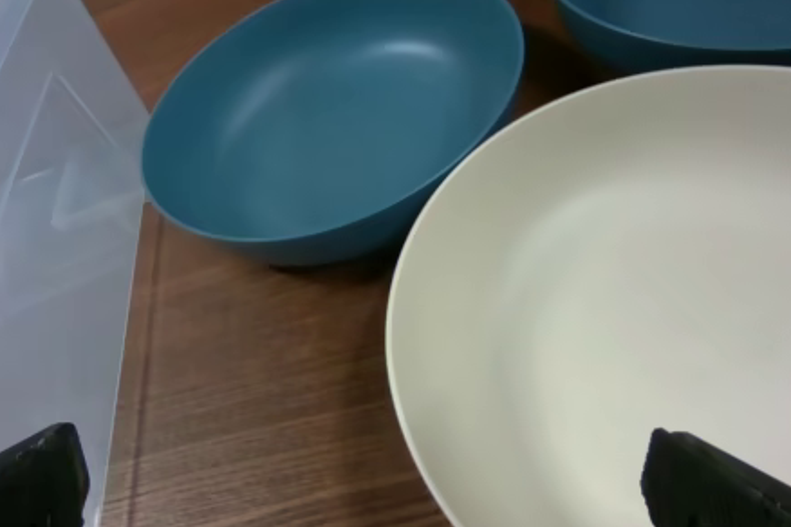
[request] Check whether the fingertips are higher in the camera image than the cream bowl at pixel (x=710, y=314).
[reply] no
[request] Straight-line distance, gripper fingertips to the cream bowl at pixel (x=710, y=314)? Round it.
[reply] 7in
